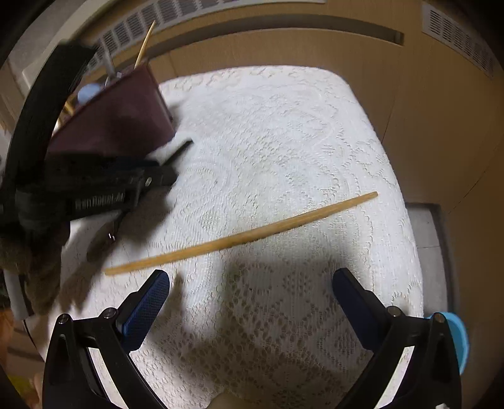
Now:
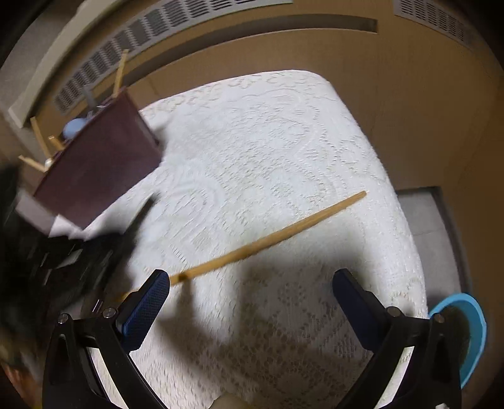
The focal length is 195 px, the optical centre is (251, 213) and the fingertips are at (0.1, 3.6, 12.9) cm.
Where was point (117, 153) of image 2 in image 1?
[131, 123]
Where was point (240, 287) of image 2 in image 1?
[245, 270]
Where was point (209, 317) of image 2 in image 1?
[209, 299]
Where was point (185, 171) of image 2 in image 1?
[197, 149]
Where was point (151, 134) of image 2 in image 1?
[166, 109]
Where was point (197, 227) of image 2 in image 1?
[205, 205]
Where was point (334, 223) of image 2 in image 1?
[344, 218]
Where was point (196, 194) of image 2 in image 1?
[207, 172]
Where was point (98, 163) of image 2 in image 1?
[109, 130]
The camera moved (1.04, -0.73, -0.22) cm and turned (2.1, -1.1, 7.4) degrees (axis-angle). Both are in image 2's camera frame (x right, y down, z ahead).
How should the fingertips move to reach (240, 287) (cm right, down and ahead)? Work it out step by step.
Match in image 1: (245, 270)
Lens distortion: small
With the camera's turn undone = (245, 270) rotated by (-2.1, 1.1, -7.4) degrees = (257, 278)
Shift in x = 257 - 240 = 17 px
Pixels from centre = 257 - 251 = 6 px
Depth = (focal length * move right - pixels from centre * move ahead) / shift = (195 * 1.04 - 6 * (-0.22)) / 17 = (202.8 - (-1.32)) / 17 = 204.12 / 17 = 12.0 cm
Right of the camera ≈ -0.7 cm
Down from the camera ≈ 4.8 cm
From the fingertips = (right, down, depth) - fingertips = (-0.7, 4.8, 12.0) - (0.1, 3.6, 12.9) = (-0.8, 1.2, -0.9) cm
Between the fingers? yes
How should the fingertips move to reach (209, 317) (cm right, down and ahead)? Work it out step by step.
Match in image 1: (209, 299)
Lens distortion: too large to triangulate
Estimated depth ≈ 11.4 cm
Right of the camera ≈ -2.8 cm
Down from the camera ≈ 6.9 cm
From the fingertips = (right, down, depth) - fingertips = (-2.8, 6.9, 11.4) - (0.1, 3.6, 12.9) = (-2.9, 3.3, -1.5) cm
Between the fingers? no
